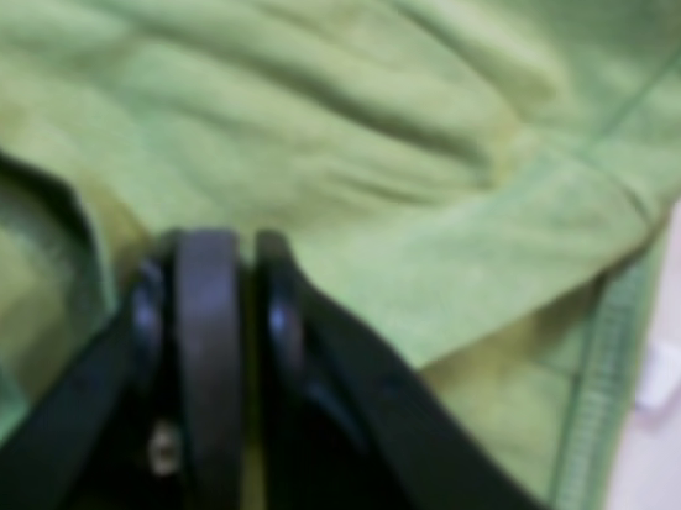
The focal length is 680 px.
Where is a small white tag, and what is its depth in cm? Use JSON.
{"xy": [664, 376], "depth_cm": 13.2}
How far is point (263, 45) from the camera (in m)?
0.12
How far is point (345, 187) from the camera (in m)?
0.12
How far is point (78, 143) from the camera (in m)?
0.12
